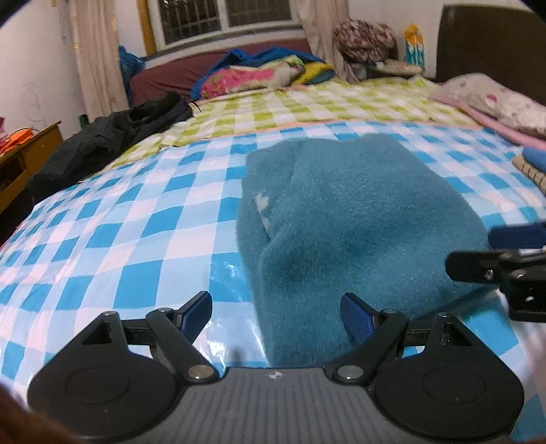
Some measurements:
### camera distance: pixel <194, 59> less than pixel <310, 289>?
no

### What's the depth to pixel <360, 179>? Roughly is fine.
It's 22 cm away.

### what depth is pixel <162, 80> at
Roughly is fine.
166 cm from the camera.

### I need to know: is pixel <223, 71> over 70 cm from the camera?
yes

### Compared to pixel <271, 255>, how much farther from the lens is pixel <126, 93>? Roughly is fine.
Looks like 151 cm.

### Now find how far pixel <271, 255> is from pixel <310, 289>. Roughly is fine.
Roughly 3 cm.

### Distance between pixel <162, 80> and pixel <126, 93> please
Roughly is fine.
Around 38 cm, point to point.

